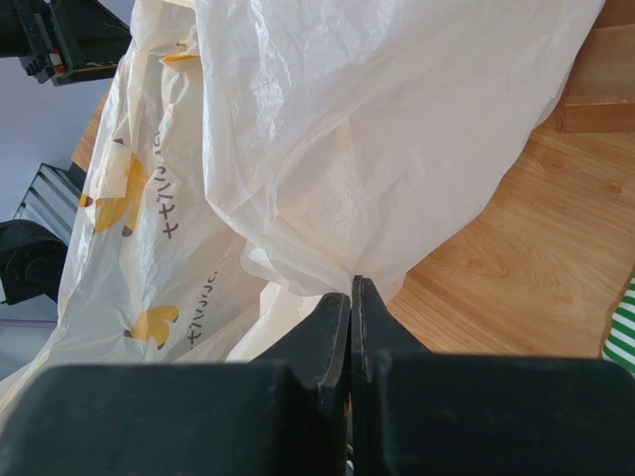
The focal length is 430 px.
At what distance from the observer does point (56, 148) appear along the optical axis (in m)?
0.74

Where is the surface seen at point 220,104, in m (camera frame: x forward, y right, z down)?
(0.144, -0.032, -0.045)

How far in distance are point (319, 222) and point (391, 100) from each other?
0.159ft

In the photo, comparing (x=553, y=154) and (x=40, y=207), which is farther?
(x=40, y=207)

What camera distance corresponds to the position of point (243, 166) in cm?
14.4

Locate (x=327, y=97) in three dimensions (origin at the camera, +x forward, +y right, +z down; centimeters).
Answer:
(13.7, 0.4, -4.5)

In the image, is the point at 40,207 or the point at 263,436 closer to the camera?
the point at 263,436

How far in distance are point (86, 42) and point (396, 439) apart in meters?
0.44

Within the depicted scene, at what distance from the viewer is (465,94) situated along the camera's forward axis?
0.15m

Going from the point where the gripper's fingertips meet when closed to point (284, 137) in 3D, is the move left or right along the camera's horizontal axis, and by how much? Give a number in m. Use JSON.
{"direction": "left", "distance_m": 0.022}

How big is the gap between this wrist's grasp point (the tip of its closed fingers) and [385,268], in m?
0.01

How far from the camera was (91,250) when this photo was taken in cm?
26.3

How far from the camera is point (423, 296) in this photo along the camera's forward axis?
367mm

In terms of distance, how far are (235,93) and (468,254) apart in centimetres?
26.7

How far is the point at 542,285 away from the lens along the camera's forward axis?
0.32 metres

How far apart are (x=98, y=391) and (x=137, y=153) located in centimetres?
25.2

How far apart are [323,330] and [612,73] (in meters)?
0.35

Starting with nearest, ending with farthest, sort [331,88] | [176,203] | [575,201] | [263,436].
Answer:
1. [263,436]
2. [331,88]
3. [176,203]
4. [575,201]

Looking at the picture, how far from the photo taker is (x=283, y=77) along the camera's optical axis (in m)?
0.14

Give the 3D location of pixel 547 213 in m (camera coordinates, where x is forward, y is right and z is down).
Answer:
(0.325, 0.183, -0.019)

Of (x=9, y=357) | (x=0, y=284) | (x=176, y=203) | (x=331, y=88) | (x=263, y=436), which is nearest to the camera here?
(x=263, y=436)

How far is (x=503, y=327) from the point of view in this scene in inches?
12.83

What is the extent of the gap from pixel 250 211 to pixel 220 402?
0.376 ft

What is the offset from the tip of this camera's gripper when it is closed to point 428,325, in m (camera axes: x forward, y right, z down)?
(0.210, 0.084, 0.058)

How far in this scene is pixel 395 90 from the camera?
142mm

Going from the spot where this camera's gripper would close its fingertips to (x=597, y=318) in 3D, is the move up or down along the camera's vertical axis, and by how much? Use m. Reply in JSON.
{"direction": "down", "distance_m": 0.042}

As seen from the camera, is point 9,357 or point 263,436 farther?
point 9,357
